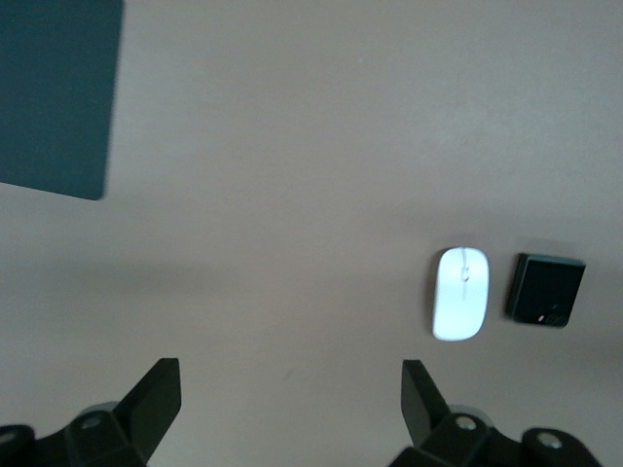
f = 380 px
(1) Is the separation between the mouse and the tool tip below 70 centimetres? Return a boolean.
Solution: True
